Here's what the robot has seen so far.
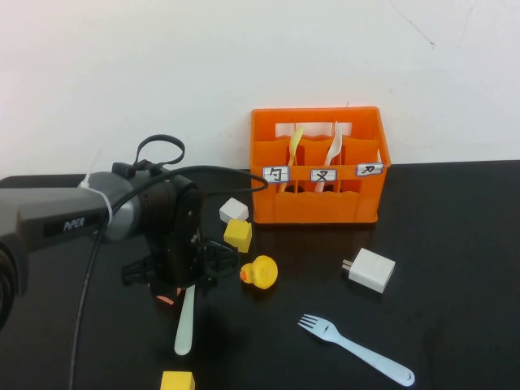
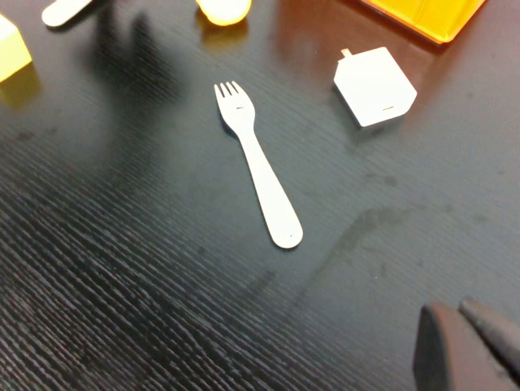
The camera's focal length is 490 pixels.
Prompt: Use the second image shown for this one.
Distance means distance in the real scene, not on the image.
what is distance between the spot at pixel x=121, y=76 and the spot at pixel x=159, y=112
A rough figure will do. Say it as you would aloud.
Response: five centimetres

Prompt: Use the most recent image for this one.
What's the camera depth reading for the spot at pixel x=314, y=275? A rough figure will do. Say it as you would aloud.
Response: thirty-four centimetres

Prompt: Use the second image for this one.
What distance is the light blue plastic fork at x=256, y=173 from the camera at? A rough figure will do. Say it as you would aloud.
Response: thirty-eight centimetres

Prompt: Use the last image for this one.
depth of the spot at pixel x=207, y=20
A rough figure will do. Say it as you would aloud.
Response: forty-five centimetres

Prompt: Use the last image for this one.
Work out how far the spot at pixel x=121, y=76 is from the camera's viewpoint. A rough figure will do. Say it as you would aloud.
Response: forty-one centimetres

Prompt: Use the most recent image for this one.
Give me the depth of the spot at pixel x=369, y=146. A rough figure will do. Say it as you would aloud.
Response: forty centimetres

